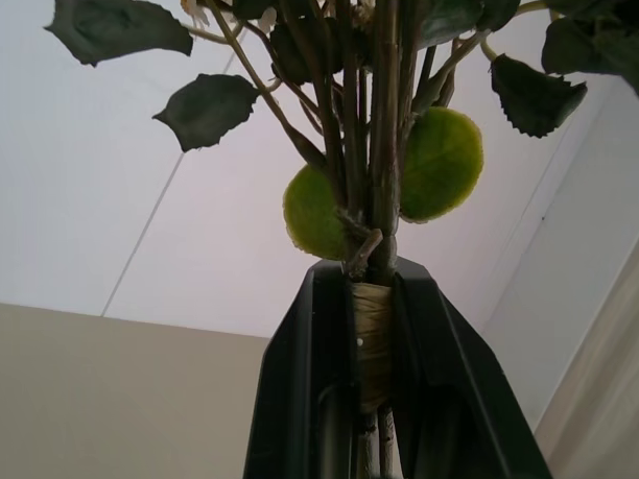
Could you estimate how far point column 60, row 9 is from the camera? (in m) 0.085 metres
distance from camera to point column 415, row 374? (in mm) 64 millimetres
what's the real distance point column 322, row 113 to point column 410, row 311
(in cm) 4.8 centimetres
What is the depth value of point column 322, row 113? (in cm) 9.2 centimetres
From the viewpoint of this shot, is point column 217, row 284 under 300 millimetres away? No
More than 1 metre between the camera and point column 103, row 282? No
